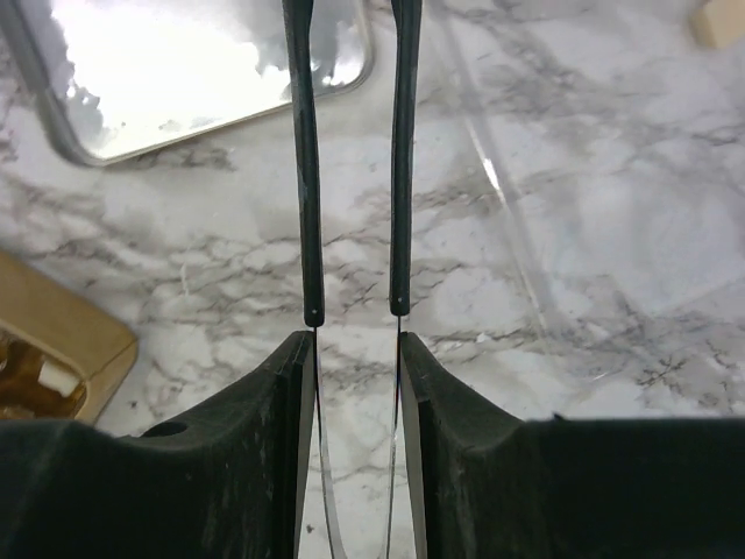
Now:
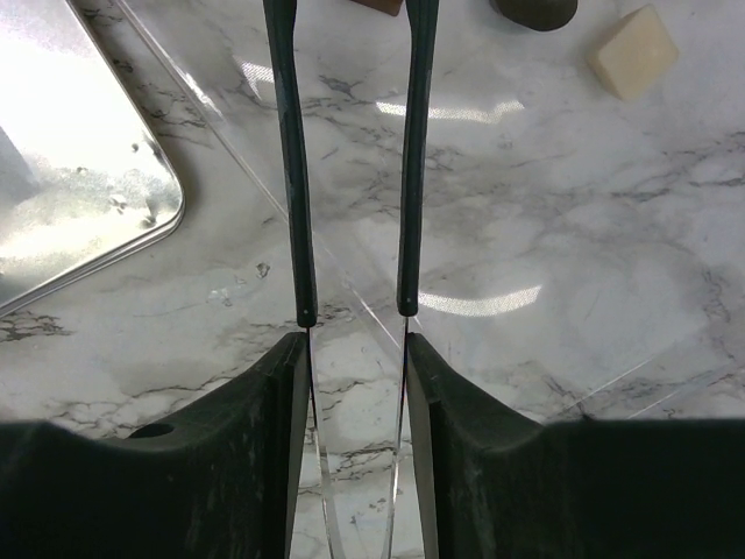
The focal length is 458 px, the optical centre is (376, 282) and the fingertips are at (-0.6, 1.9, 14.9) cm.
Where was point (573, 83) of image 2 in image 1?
[676, 36]
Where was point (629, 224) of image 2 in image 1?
[702, 163]
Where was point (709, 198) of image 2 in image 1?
out of view
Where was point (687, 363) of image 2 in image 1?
[736, 305]
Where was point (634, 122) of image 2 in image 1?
[717, 77]
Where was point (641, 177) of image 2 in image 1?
[717, 125]
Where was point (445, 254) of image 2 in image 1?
[556, 160]
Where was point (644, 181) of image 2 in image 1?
[718, 128]
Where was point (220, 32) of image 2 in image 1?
out of view
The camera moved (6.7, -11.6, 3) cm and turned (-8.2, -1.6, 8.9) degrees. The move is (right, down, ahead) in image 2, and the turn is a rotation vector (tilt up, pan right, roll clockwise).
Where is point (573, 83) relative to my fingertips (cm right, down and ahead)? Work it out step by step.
Same point in image 1: (676, 36)
Lens distortion: small
With the camera's turn undone = (676, 36) rotated by (8.2, 1.6, -8.9) degrees = (675, -114)
Disparity in y = -114 − 83 = -197 px
Pixels from centre = -114 − 282 = -396 px
Depth = (focal length × move down − pixels from centre × move ahead) / disparity = (458 × (-11.6) − (-396) × 3) / (-197) = (-5312.8 − (-1188)) / (-197) = -4124.8 / (-197) = 20.9 cm
Right of the camera ≈ 9.1 cm
Down from the camera ≈ -9.2 cm
Offset = (right, down, depth) − fingertips = (9.1, -9.2, 20.9) − (-0.6, 1.9, 14.9) = (9.7, -11.1, 6.0) cm
If I closed now, would that point be between the fingertips? no
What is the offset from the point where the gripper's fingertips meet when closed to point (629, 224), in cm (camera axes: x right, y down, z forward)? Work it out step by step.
Same point in image 1: (702, 163)
Lens distortion: small
With the camera's turn undone = (702, 163) rotated by (8.2, 1.6, -8.9) degrees = (712, 31)
Disparity in y = 31 − 224 = -193 px
Pixels from centre = 31 − 282 = -251 px
Depth = (focal length × move down − pixels from centre × move ahead) / disparity = (458 × (-11.6) − (-251) × 3) / (-193) = (-5312.8 − (-753)) / (-193) = -4559.8 / (-193) = 23.6 cm
Right of the camera ≈ 13.2 cm
Down from the camera ≈ -3.1 cm
Offset = (right, down, depth) − fingertips = (13.2, -3.1, 23.6) − (-0.6, 1.9, 14.9) = (13.8, -5.0, 8.7) cm
If I closed now, would that point be between the fingertips? no
